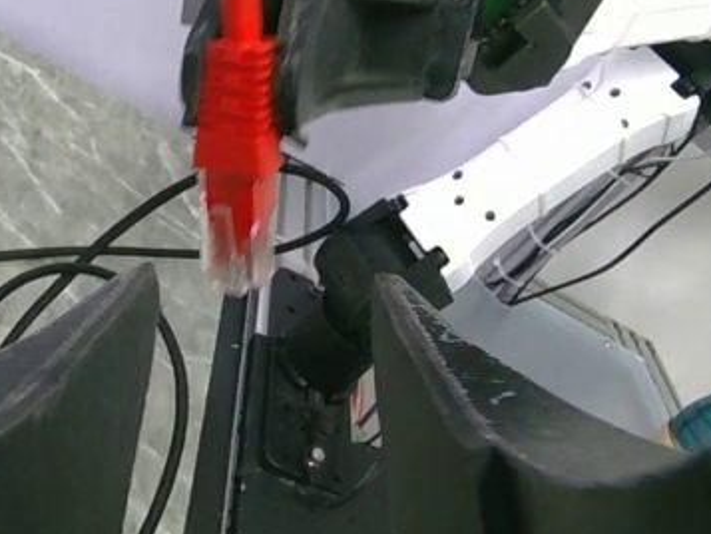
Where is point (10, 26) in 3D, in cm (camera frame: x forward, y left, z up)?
(67.4, 31.5, 21.9)

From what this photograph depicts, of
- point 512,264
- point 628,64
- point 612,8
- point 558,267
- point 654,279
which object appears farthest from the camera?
point 654,279

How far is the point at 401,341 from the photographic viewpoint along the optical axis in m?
0.110

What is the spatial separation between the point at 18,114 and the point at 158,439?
0.978 feet

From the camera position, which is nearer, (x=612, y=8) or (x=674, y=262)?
(x=612, y=8)

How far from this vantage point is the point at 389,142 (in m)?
0.817

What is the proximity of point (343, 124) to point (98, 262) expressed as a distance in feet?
1.113

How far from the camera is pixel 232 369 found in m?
0.557

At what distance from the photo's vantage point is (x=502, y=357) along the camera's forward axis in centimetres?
81.0

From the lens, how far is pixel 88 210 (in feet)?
1.887

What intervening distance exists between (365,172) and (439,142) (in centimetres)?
8.4

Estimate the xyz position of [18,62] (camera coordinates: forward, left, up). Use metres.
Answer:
(0.645, 0.293, 0.177)

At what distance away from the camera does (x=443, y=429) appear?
0.266 feet

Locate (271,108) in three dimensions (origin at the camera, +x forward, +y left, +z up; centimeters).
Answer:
(12.4, 1.4, 2.6)

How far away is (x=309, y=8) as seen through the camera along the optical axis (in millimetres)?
125

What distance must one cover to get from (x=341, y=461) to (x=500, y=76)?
32.0 cm

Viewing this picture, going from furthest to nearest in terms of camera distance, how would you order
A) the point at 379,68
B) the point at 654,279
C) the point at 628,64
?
the point at 654,279
the point at 628,64
the point at 379,68

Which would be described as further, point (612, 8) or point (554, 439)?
point (612, 8)

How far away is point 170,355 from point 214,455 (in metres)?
0.074

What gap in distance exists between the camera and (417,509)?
0.095m

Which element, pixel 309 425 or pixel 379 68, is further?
pixel 309 425

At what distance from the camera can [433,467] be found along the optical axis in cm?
8.5

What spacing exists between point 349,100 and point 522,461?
0.367 feet
